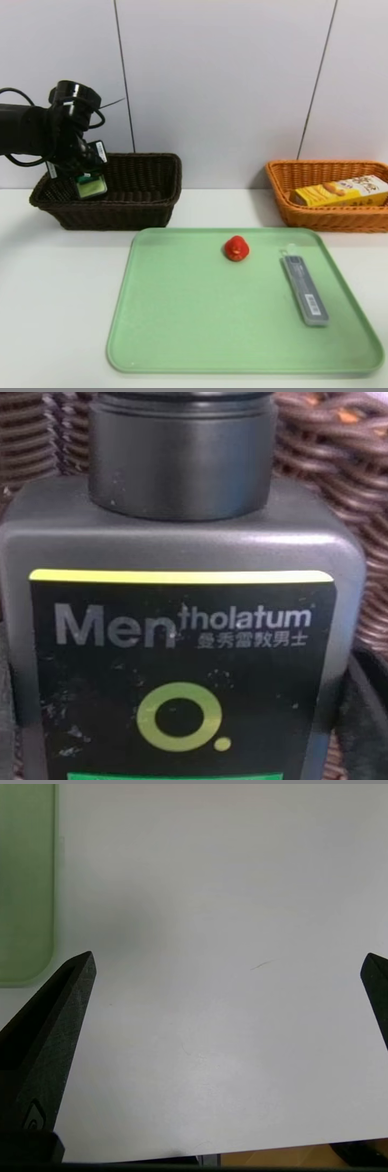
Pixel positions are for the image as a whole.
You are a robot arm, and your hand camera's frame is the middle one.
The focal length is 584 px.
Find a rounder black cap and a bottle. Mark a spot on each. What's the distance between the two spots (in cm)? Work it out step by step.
Rounder black cap: at (184, 450), depth ~ 10.0 cm
Bottle: at (179, 710), depth ~ 11.6 cm
Offset in the image plane ~ 4.6 cm
Depth offset = 11.6 - 10.0 = 1.6 cm
Total distance = sqrt(offset in the image plane**2 + depth offset**2) = sqrt(4.6**2 + 1.6**2) = 4.9 cm
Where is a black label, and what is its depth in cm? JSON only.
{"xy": [179, 666], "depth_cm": 11.2}
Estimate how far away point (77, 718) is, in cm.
11.8
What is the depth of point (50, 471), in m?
0.196
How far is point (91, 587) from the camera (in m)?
0.105
